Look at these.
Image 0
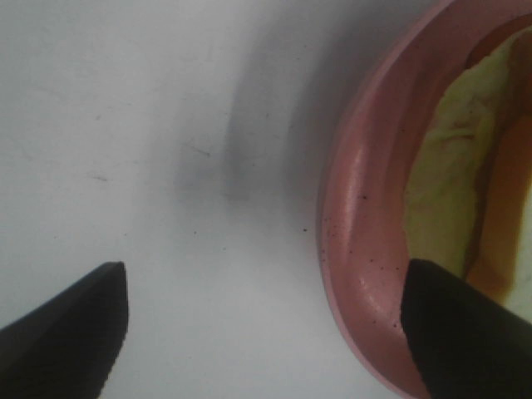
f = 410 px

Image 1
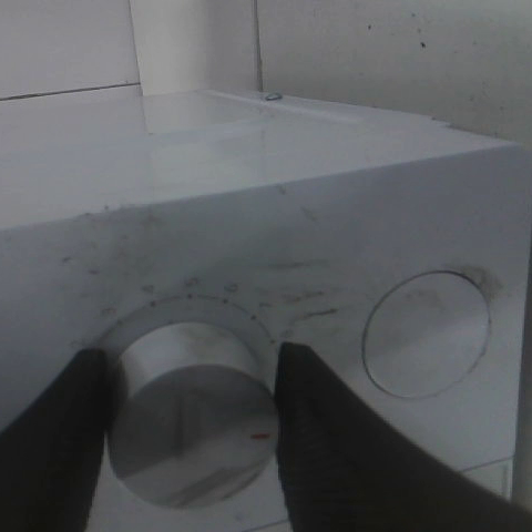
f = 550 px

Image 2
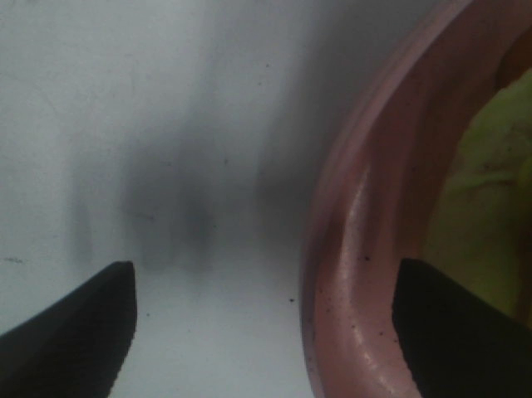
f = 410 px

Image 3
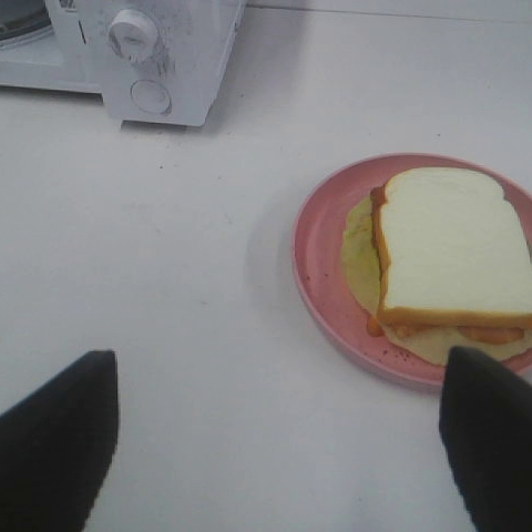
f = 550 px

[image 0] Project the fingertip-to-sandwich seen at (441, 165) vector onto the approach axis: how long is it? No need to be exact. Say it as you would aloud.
six centimetres
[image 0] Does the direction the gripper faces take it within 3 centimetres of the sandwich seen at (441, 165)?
no
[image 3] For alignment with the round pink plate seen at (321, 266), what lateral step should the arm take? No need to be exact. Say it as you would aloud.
four centimetres right
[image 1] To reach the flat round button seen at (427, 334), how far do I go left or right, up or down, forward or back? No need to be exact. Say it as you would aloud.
six centimetres right / zero centimetres up / two centimetres forward
